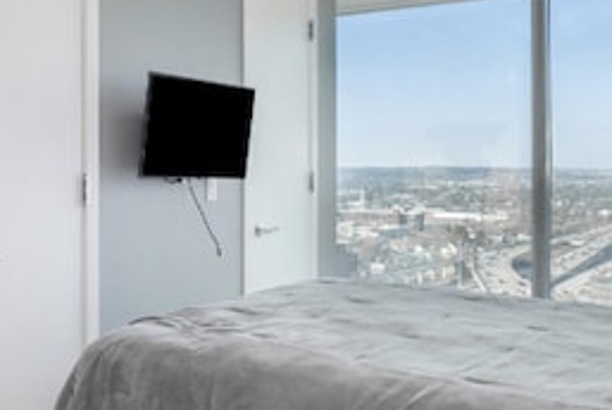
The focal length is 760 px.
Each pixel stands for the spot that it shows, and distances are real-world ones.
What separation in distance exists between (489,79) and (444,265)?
1209mm

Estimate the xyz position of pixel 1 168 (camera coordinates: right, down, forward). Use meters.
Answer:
(-1.11, -0.14, 2.72)

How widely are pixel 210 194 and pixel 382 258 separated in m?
1.68

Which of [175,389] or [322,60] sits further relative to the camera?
[322,60]

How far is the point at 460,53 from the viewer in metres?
4.83

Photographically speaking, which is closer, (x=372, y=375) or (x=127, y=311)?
(x=372, y=375)

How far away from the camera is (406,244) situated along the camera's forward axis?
16.6 feet

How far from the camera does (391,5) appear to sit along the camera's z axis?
5.04 meters

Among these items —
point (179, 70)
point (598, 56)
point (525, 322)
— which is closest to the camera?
point (525, 322)

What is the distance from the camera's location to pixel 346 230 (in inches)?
203

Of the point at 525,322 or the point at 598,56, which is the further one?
the point at 598,56

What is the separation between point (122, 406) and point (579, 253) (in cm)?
318

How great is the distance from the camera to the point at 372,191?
5130 millimetres

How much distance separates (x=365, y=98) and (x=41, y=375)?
2982 millimetres

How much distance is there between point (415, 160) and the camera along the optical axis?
4992 mm

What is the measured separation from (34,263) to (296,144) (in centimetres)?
203

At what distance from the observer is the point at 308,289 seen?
3196mm

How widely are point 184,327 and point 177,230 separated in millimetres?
1246

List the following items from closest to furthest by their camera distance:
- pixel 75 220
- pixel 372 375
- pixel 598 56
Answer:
pixel 372 375
pixel 75 220
pixel 598 56

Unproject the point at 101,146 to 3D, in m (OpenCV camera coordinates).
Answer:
(-0.86, -0.25, 3.15)

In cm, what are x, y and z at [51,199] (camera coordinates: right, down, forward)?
(-99, -3, 293)

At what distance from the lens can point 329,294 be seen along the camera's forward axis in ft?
10.1

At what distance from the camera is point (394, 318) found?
2641 millimetres
